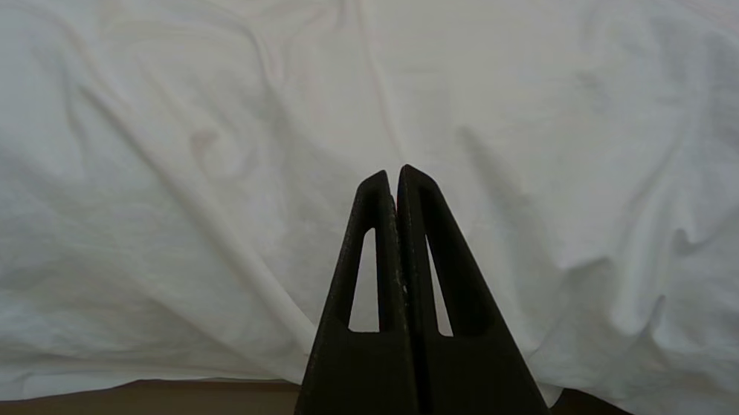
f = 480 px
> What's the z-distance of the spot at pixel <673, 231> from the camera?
30.6 centimetres from the camera.
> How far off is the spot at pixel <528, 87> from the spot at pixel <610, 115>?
~5.5 centimetres
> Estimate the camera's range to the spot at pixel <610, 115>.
Estimated at 31.6 centimetres.
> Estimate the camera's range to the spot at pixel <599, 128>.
That's 31.4 centimetres.
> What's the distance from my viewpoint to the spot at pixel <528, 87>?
Maybe 31.7 centimetres.
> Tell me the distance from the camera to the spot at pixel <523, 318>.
Approximately 31.2 centimetres.
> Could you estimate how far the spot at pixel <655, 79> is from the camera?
It's 32.3 centimetres away.
